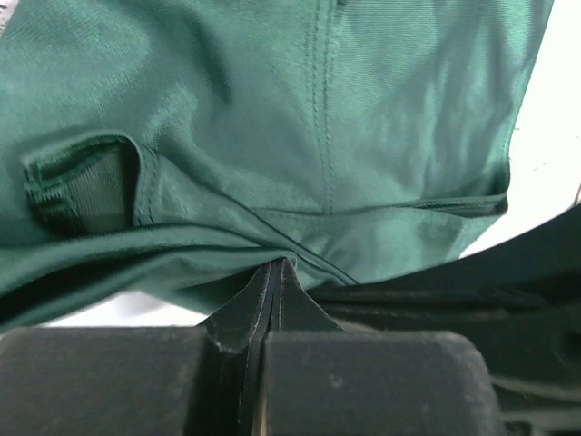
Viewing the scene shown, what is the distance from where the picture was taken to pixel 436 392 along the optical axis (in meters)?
0.031

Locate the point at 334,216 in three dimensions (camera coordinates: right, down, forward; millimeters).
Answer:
(20, -3, 172)

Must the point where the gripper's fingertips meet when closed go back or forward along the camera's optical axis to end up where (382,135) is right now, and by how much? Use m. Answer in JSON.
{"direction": "forward", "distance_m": 0.026}

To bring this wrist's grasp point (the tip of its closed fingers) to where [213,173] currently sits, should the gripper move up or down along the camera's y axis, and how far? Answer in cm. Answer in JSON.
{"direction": "up", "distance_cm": 3.6}

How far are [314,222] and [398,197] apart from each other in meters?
0.061

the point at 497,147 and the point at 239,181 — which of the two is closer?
the point at 239,181

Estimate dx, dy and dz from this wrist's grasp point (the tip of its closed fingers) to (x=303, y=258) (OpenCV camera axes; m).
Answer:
(0.011, -0.002, 0.015)

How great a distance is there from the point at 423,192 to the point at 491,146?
6.3 centimetres

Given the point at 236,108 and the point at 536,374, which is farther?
the point at 236,108

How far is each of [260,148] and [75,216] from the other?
6.5 centimetres

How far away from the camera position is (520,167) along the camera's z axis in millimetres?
272

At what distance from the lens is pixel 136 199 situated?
10.8 cm

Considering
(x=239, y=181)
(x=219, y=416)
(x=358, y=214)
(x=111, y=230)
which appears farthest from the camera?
(x=358, y=214)

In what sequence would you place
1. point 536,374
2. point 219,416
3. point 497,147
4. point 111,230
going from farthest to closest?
1. point 497,147
2. point 111,230
3. point 536,374
4. point 219,416

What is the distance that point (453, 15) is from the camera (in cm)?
16.9

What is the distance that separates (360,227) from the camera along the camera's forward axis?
0.185 m

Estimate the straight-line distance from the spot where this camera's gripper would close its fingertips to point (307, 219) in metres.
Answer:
0.026

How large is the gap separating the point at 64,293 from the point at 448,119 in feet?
0.657

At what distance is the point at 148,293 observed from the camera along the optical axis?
12.1cm

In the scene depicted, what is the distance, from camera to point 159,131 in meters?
0.109

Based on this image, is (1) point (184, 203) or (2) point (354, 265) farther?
(2) point (354, 265)

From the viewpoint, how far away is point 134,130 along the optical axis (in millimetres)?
104

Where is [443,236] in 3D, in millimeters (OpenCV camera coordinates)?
(95, 9, 223)

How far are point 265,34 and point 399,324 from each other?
117 millimetres

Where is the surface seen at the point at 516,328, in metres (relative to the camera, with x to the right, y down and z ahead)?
(0.061, 0.029, 0.097)

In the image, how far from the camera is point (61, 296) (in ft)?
0.339

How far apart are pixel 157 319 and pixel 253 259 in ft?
0.144
